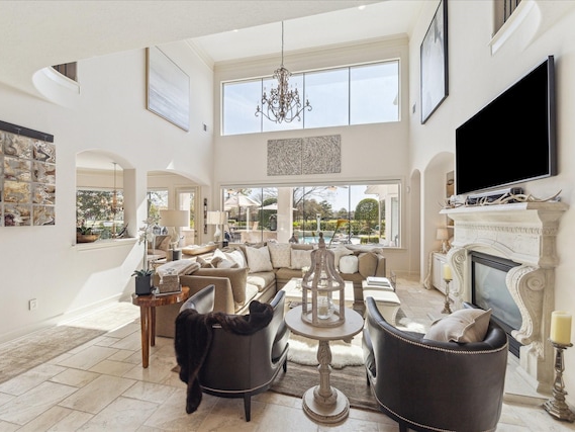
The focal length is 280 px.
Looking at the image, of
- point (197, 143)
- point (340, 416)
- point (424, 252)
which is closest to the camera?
point (340, 416)

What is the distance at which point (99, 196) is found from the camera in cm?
900

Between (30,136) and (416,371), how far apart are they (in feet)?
14.1

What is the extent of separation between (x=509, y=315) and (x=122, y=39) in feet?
14.2

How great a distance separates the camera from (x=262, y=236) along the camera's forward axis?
308 inches

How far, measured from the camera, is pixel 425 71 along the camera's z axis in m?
5.33

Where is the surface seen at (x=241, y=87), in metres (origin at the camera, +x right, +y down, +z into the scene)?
(-1.29, -3.53, 7.70)

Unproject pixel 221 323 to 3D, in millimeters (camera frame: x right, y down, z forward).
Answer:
(-421, 682, 1784)

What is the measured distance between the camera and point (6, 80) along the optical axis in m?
2.75

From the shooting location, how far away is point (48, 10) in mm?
1816

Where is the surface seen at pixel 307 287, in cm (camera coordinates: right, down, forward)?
(14, 49, 195)

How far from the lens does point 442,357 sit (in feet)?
4.92

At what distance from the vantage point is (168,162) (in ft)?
18.5

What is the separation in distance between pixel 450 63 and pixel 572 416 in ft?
14.3

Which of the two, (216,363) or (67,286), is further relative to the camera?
(67,286)

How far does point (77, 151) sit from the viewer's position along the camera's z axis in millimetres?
3719

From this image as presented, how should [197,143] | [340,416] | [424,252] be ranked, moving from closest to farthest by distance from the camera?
1. [340,416]
2. [424,252]
3. [197,143]

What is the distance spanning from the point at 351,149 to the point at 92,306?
601 cm

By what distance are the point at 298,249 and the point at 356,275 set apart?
1.08m

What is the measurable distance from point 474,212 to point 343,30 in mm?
5193

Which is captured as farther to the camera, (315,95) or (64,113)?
(315,95)

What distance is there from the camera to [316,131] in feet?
23.4

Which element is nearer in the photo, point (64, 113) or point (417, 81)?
point (64, 113)
